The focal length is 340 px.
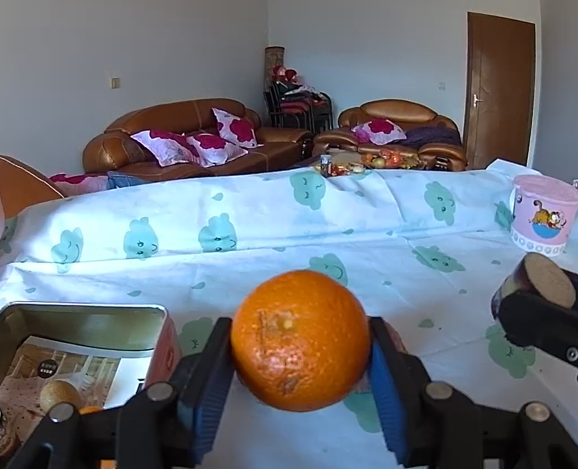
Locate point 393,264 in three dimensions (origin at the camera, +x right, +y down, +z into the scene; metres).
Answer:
(0.108, 0.031, 0.343)

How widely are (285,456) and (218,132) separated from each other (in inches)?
118.57

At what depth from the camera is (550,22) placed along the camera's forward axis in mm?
2413

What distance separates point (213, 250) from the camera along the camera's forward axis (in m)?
0.381

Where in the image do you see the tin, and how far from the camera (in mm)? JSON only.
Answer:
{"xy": [30, 321], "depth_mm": 210}

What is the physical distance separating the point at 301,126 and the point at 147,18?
211.4cm

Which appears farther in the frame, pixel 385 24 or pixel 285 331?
pixel 385 24

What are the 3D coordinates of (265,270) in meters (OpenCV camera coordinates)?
(-0.023, 0.036, 0.337)

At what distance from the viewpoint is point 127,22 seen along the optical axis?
2.207 metres

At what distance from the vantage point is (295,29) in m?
3.970

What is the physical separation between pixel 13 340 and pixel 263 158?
8.559 ft

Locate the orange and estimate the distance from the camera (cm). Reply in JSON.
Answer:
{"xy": [301, 341], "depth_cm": 9.3}

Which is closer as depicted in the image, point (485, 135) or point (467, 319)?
point (467, 319)

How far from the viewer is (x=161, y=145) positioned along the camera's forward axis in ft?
7.000

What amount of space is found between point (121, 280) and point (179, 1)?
11.101 feet

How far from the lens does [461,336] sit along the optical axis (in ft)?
0.772

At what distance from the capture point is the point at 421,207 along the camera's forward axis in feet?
1.360

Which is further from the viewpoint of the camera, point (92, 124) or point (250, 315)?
point (92, 124)

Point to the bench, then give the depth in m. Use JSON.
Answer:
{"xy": [287, 243], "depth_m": 0.385}

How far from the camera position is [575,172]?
226.6 cm
